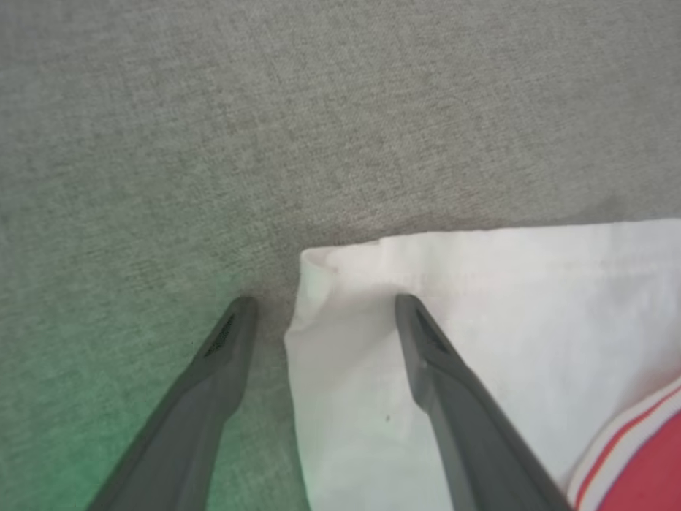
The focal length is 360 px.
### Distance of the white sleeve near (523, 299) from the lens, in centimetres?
11.9 cm.

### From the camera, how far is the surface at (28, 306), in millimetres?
Depth: 83 mm.

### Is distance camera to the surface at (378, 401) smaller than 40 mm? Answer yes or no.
no

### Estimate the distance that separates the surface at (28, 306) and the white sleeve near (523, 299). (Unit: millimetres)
About 140 mm, straight-line.

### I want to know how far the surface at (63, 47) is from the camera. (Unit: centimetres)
I'd say 8.8 cm.

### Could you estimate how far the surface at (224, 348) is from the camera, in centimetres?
8.1 cm, roughly.

